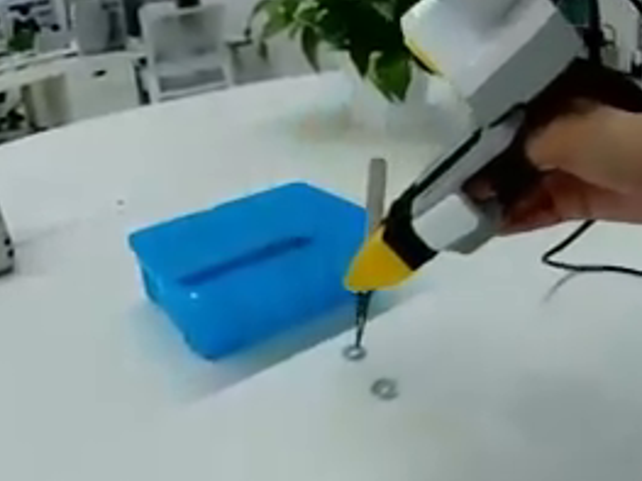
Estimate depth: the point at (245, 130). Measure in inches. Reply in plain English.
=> The depth is 32.7 in.
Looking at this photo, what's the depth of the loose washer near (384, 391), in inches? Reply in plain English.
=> Depth: 11.8 in.
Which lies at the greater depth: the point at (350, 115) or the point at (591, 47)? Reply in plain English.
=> The point at (591, 47) lies farther out.
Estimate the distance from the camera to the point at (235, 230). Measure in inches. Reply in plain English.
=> Roughly 16.9 in.
